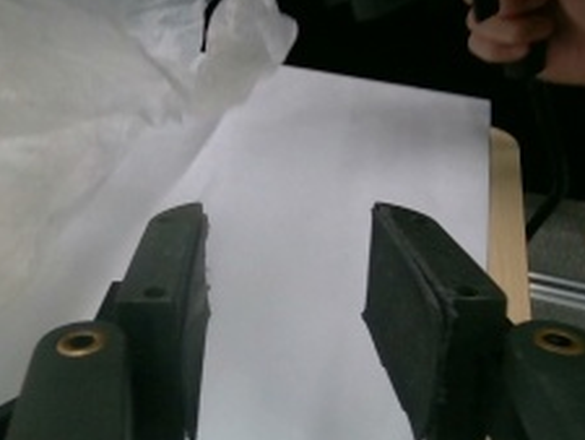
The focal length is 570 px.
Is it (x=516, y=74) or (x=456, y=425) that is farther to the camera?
(x=516, y=74)

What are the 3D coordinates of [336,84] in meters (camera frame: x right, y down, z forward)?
(0.035, -0.110, 0.462)

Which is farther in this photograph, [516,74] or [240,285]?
[516,74]

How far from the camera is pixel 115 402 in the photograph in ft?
0.20

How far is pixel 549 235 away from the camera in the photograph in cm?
144.3

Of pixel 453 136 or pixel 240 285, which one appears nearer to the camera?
pixel 240 285

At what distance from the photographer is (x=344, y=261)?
0.30 m

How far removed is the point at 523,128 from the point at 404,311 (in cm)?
127.8

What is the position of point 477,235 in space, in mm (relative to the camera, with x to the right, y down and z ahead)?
(101, 8, 323)

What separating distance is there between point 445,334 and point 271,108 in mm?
361

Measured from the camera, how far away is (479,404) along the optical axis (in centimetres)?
8.1

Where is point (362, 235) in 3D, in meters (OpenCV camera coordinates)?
(0.037, 0.008, 0.315)

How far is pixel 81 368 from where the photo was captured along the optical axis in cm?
6.4

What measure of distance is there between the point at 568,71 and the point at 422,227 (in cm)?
32.7

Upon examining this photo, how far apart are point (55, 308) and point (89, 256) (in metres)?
0.04

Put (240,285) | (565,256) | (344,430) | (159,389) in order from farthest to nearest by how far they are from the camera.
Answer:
(565,256), (240,285), (344,430), (159,389)

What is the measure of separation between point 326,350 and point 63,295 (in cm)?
12.3

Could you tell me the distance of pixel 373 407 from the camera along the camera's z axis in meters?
0.23

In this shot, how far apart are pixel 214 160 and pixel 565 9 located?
224mm

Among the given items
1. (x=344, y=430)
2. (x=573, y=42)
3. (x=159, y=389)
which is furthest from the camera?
(x=573, y=42)

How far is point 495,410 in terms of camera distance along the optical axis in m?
0.08

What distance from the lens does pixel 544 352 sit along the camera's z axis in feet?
0.23

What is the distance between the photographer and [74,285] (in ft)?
0.86
